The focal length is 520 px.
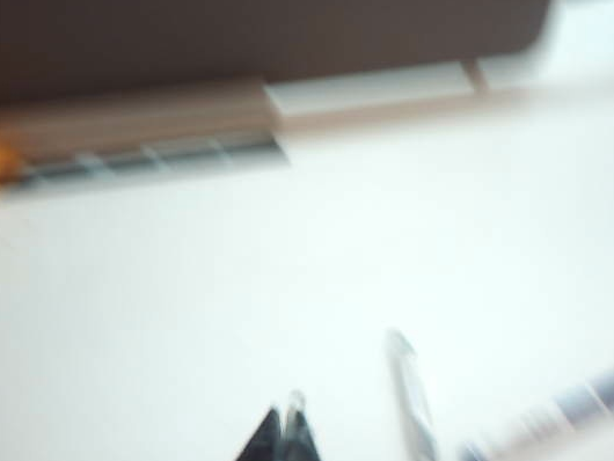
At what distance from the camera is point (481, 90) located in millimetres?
784

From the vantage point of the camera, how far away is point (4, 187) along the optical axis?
65.8 centimetres

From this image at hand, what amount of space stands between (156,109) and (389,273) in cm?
39.4

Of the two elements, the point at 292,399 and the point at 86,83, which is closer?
the point at 292,399

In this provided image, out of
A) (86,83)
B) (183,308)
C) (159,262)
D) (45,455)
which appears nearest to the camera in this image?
(45,455)

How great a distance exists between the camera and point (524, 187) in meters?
0.597

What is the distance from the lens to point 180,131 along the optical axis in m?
0.725

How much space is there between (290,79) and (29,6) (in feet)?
1.053

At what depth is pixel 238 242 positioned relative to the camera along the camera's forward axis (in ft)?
1.821

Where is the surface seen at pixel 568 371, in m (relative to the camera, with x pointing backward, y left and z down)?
(-0.412, -0.207, 0.112)

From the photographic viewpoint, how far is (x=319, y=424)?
15.50 inches

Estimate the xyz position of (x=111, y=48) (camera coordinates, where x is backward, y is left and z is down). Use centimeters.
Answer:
(-66.8, 24.2, -22.7)

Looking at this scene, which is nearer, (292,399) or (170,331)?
(292,399)

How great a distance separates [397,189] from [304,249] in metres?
0.145

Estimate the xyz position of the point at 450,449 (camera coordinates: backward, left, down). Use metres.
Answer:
(-0.371, -0.101, 0.155)

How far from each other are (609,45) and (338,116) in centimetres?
52.5

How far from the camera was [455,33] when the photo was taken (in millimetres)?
735

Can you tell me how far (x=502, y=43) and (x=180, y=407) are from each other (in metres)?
0.662

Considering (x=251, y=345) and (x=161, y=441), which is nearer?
(x=161, y=441)

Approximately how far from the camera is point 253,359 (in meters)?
0.441

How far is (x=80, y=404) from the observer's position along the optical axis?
42.2cm

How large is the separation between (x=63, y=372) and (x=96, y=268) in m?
0.122

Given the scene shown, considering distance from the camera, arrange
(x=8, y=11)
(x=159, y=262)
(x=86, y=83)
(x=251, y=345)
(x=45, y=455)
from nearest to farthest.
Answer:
(x=45, y=455) < (x=251, y=345) < (x=159, y=262) < (x=8, y=11) < (x=86, y=83)
